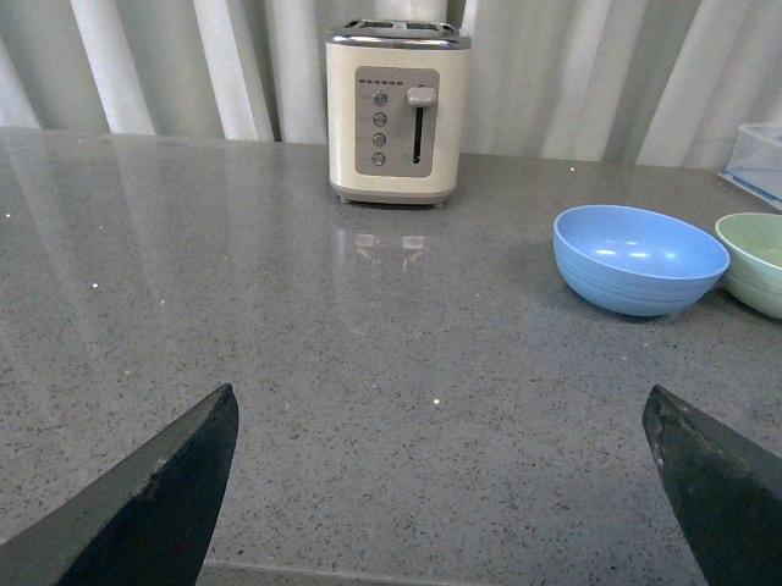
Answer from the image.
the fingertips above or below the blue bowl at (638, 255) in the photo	Below.
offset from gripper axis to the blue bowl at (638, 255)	Right 0.220 m, then down 0.119 m.
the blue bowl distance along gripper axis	0.330 m.
